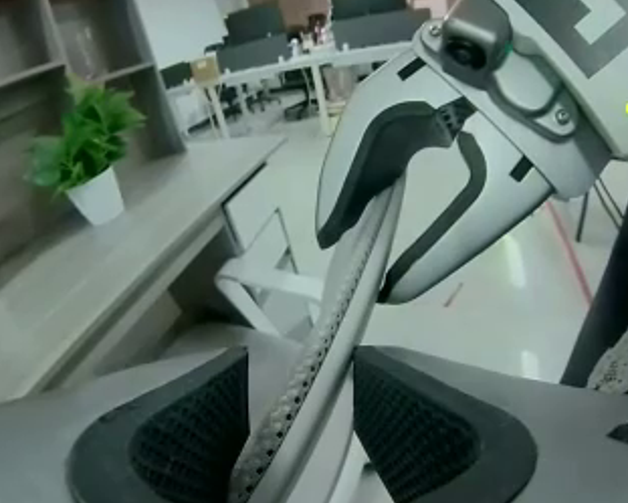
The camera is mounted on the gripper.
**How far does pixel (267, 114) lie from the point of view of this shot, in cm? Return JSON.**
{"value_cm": 385.5}

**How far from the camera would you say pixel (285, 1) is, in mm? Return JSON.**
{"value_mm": 4198}

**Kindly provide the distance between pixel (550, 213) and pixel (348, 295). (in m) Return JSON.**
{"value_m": 1.698}

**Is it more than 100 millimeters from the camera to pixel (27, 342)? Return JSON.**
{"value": true}

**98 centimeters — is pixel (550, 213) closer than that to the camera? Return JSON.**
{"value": false}

